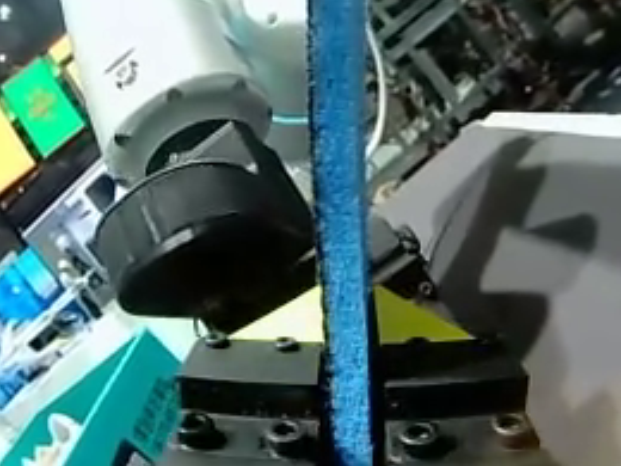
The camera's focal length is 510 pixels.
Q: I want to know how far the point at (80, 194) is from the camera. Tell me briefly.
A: The point at (80, 194) sits 609cm from the camera.
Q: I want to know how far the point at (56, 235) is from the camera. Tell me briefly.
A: The point at (56, 235) sits 594cm from the camera.
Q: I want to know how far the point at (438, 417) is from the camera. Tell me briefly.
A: The point at (438, 417) sits 8cm from the camera.
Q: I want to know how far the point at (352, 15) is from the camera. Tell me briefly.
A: The point at (352, 15) sits 6cm from the camera.
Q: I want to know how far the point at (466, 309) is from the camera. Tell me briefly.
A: The point at (466, 309) sits 46cm from the camera.
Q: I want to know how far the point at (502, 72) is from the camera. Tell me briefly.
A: The point at (502, 72) sits 240cm from the camera.
